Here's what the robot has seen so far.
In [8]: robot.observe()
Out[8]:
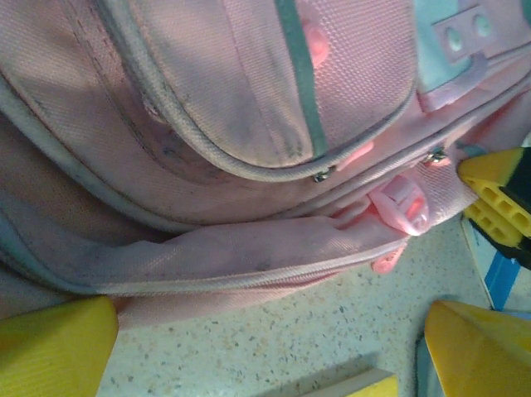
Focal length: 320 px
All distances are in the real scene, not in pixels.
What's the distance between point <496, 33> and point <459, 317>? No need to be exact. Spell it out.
Two hundred thirteen millimetres

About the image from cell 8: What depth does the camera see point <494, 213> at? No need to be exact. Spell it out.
Two hundred twenty-nine millimetres

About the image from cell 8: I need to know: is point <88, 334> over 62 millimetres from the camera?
Yes

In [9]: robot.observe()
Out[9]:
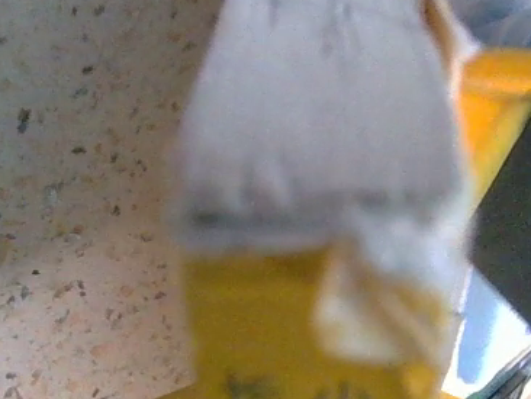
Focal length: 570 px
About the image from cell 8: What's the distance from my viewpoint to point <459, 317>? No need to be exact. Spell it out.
Seventy-seven millimetres

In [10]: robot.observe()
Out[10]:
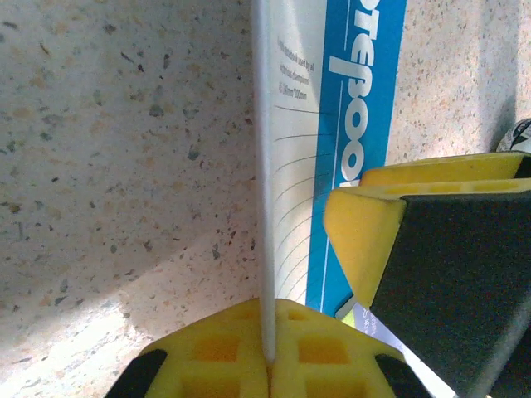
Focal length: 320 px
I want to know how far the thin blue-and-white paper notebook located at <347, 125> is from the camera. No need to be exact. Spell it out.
One hundred forty-one millimetres

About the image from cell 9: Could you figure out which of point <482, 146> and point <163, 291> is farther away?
Point <163, 291>

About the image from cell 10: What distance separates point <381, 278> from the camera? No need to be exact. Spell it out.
Ninety millimetres

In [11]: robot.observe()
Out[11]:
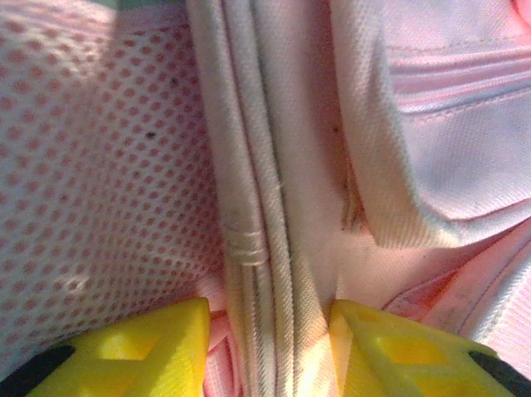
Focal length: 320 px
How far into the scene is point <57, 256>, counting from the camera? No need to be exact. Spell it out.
Sixty-four millimetres

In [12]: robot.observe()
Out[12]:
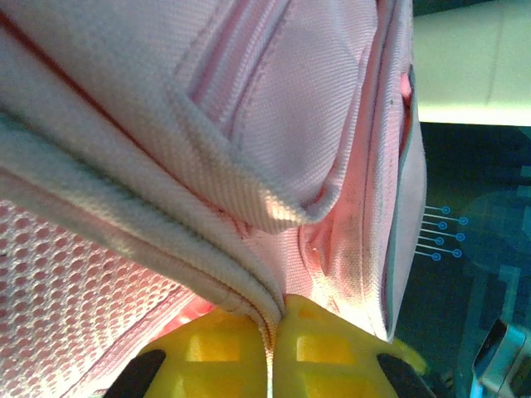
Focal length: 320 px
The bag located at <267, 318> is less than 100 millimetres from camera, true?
Yes

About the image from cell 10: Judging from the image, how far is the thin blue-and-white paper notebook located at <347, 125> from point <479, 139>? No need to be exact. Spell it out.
One hundred fifty-six millimetres

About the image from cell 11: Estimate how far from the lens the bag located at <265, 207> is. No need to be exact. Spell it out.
Seventy-five millimetres

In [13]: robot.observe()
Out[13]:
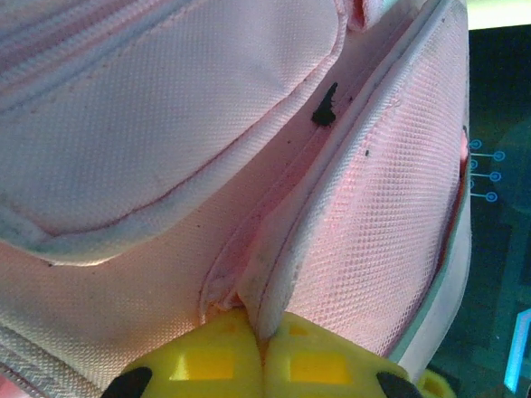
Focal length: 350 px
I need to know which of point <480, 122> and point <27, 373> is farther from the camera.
Point <480, 122>

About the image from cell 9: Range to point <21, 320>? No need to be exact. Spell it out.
One hundred sixteen millimetres

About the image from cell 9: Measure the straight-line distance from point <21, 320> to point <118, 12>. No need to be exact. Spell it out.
Sixty-four millimetres

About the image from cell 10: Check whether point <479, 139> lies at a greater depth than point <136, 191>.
Yes

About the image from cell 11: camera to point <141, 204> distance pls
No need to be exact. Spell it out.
Seventy-five millimetres

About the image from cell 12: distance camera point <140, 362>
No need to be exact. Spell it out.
Sixty millimetres

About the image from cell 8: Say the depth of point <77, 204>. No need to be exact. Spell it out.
One hundred seventeen millimetres

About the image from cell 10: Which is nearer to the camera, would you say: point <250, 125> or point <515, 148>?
Point <250, 125>

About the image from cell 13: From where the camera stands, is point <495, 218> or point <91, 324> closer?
Point <91, 324>

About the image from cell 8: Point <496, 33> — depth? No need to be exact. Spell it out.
Two hundred six millimetres

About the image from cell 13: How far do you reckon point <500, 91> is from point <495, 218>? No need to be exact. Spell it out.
Two hundred twenty-eight millimetres

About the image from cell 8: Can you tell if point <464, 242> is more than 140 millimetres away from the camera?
Yes

